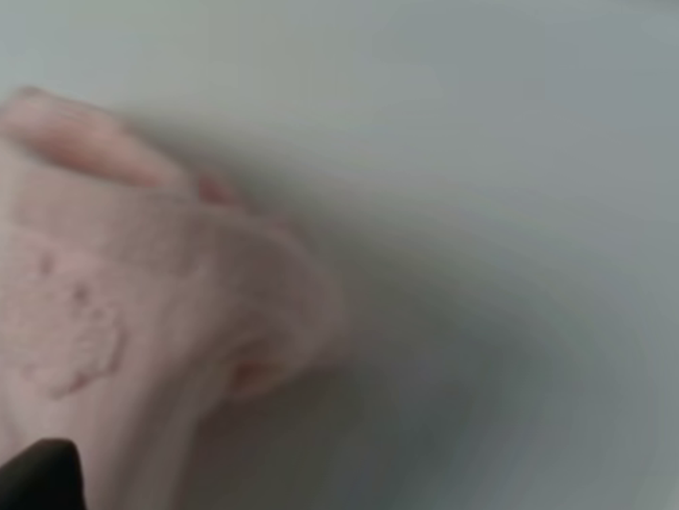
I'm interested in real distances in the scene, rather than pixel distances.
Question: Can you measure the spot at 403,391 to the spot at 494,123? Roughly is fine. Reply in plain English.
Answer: The segment joining the spot at 403,391 and the spot at 494,123 has a length of 8 cm.

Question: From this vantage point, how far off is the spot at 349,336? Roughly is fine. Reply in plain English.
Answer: The range from the camera to the spot at 349,336 is 24 cm.

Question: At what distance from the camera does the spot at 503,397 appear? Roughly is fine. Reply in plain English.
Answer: In camera coordinates, the spot at 503,397 has a depth of 23 cm.

